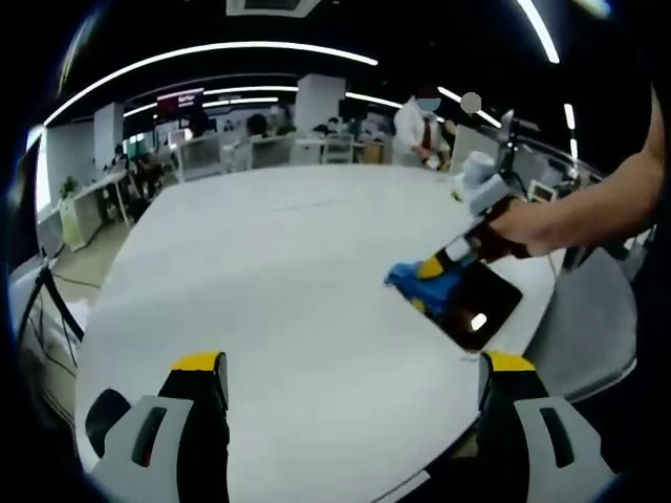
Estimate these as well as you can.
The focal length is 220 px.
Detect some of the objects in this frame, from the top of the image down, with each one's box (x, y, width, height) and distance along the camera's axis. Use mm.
gray chair: [322, 134, 31, 29]; 3221 mm
gray chair: [177, 135, 46, 47]; 1583 mm
gray chair: [250, 136, 44, 34]; 1837 mm
white cabinet: [290, 139, 34, 27]; 2922 mm
blue cloth: [385, 261, 78, 57]; 288 mm

